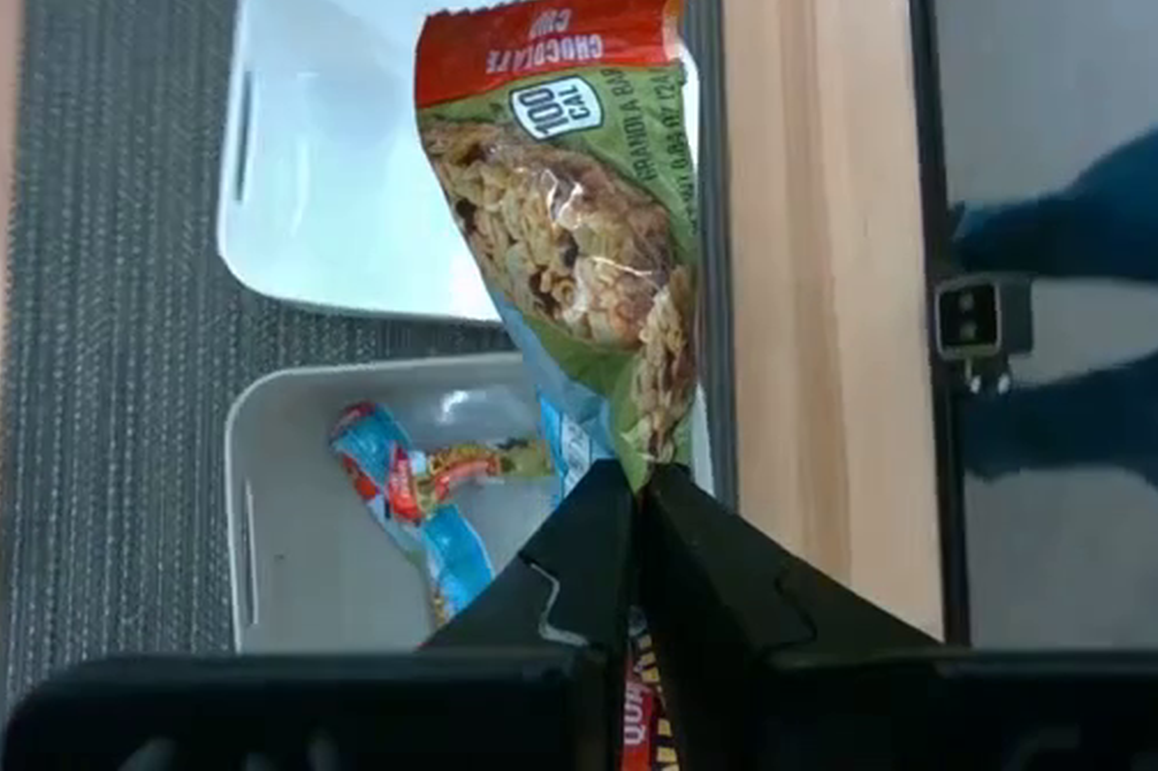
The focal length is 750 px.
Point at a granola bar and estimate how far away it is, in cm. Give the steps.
Pixel: (579, 219)
Opposite edges: (469, 245), (696, 232)
Size in pixels = sqrt((696 - 469)^2 + (245 - 232)^2) = 227 px
Actual size ≈ 3.0 cm
Distance = focal length * actual size / size in pixels = 750 * 3.0 / 227 = 9.9 cm
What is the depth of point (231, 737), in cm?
3.6
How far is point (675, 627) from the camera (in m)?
0.08
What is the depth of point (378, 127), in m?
0.37
